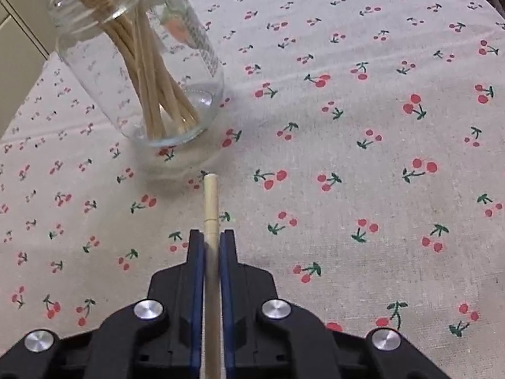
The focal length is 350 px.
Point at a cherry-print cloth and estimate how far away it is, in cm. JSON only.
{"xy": [410, 174], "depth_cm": 15.2}
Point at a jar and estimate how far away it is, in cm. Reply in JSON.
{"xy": [97, 20], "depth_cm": 16.4}
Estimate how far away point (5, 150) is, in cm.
34.0
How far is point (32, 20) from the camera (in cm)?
123.5
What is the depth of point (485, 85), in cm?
15.7
